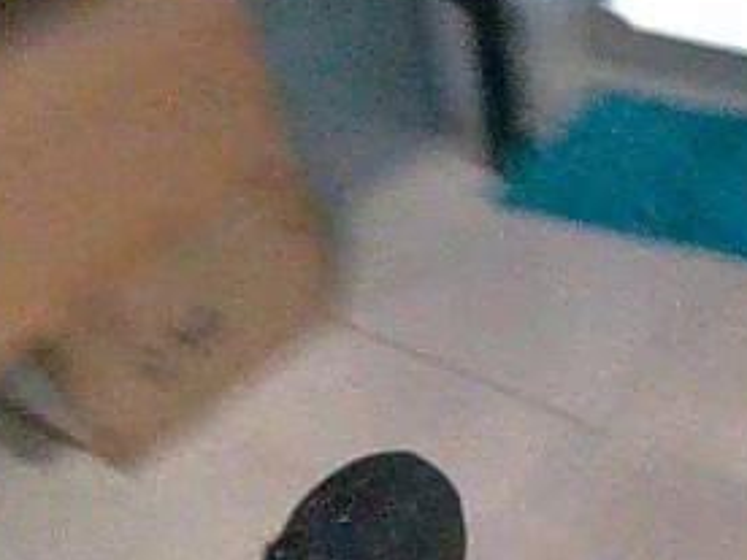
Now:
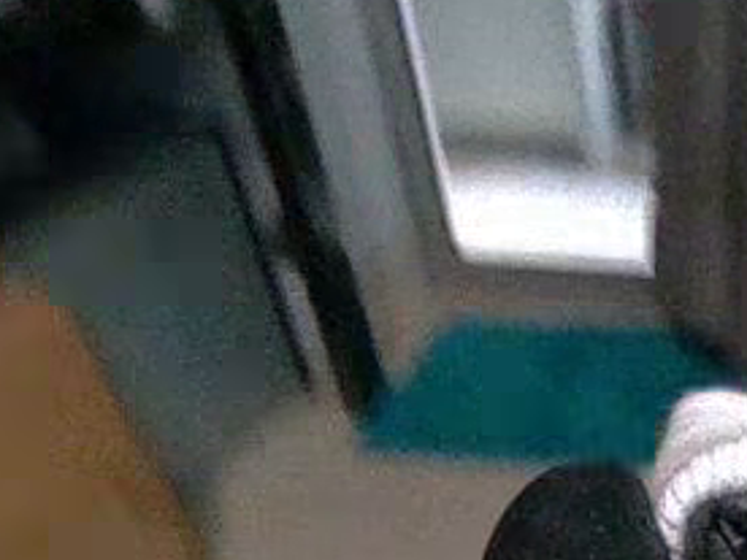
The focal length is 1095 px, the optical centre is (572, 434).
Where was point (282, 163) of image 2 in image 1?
out of view
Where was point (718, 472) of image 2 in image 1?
moved
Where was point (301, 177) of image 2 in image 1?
out of view
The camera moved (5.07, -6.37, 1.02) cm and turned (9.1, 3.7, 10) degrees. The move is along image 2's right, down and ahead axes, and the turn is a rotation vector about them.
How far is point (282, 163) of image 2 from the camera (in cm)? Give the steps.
In image 1: out of view, so can't triangulate
Estimated depth ≈ 126.5 cm
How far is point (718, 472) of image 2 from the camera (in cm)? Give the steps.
In image 1: it moved, so can't triangulate
Estimated depth ≈ 8.4 cm
